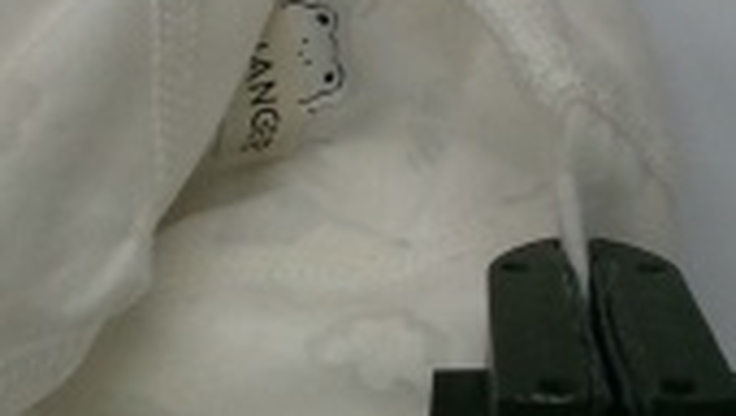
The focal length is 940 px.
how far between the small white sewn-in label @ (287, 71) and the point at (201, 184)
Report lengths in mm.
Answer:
21
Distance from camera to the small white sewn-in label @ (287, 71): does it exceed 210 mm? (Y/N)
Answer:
N
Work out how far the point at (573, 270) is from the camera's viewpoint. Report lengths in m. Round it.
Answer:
0.10
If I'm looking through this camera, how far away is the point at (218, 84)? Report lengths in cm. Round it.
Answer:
13
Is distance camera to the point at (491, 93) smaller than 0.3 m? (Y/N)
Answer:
Y
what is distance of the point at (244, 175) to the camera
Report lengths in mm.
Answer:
148
